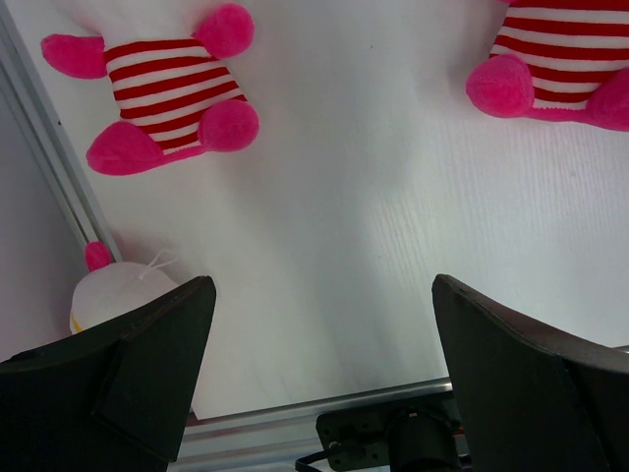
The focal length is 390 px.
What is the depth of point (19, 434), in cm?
5.9
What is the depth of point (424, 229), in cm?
32.5
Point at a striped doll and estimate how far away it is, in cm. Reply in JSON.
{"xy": [184, 107], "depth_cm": 25.5}
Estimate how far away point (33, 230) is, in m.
0.366
